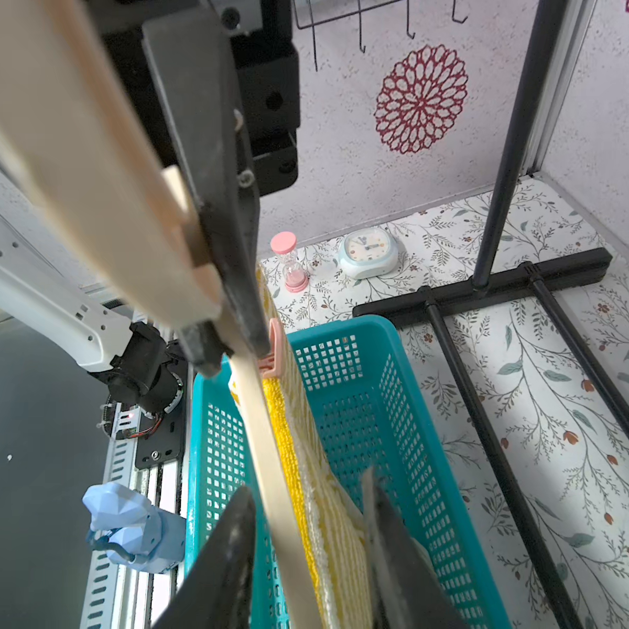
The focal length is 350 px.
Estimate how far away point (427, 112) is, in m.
0.644
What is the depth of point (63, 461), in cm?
54.2
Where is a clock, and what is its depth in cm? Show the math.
Position in the image: (367, 254)
Endpoints: (337, 259), (397, 246)
Span in pixels = √((397 - 337)² + (259 - 246)²) = 61 px
Real span ≈ 10.8 cm
Distance from the camera = focal length × real span / span in pixels = 350 × 10.8 / 61 = 62.0 cm
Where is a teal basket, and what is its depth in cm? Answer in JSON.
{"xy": [374, 422], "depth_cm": 47.7}
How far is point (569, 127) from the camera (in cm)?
64.2
